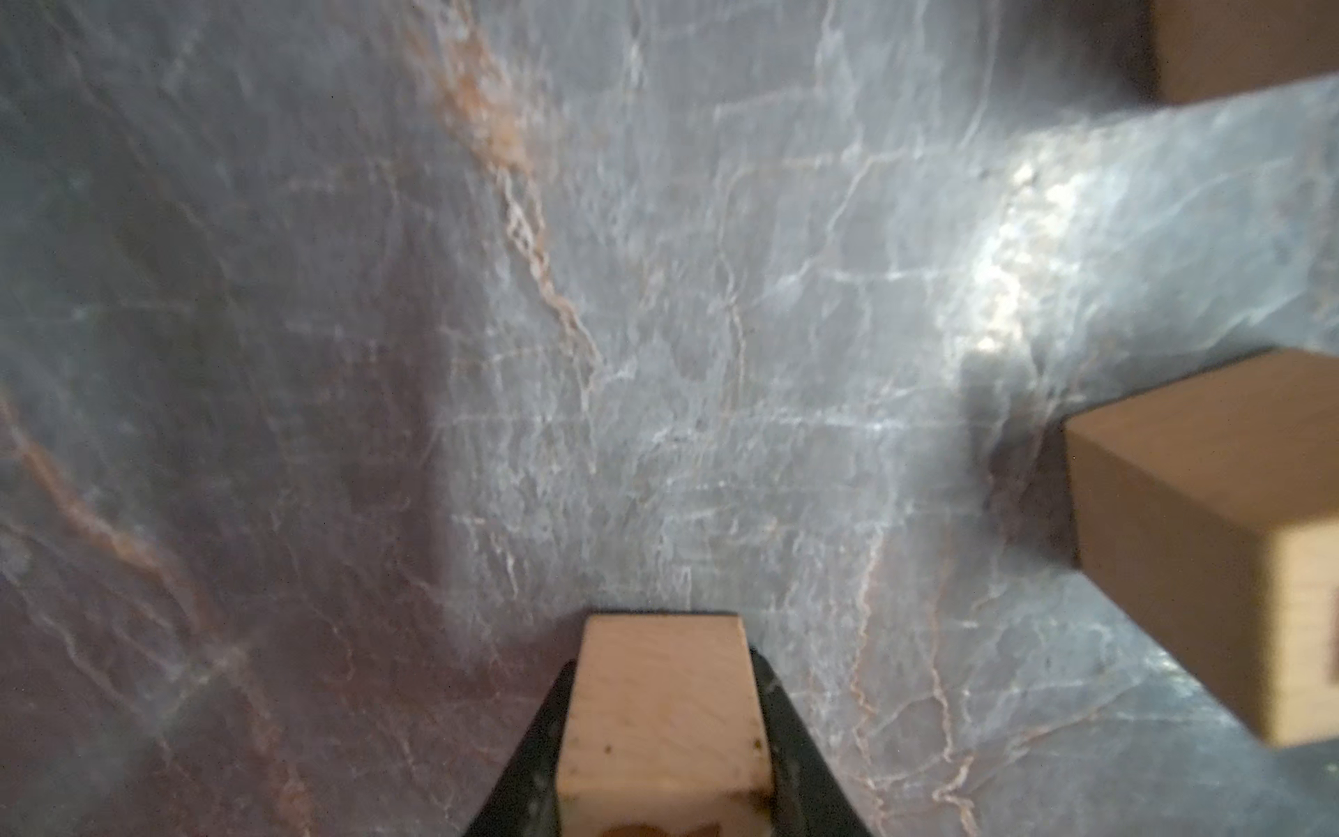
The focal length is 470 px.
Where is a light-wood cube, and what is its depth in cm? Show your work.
Position in the image: (662, 757)
Edges: (565, 725), (763, 725)
Size in the image = 763 - 565 = 198 px
Real size ~ 3.1 cm
Depth = focal length * real size / size in the image = 470 * 3.1 / 198 = 7.4 cm
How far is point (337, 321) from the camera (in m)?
0.077
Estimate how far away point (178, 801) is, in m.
0.129
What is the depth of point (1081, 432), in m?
0.070
